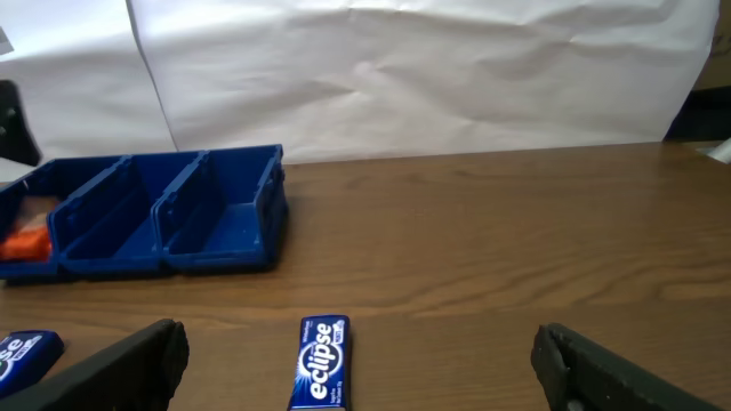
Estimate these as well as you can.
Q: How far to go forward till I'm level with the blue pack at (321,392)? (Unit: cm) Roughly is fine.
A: 8 cm
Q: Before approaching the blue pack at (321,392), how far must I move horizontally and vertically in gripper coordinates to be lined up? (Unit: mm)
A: left 29 mm, then down 144 mm
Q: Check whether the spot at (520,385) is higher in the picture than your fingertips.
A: no
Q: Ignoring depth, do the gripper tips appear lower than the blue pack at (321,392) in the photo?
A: no
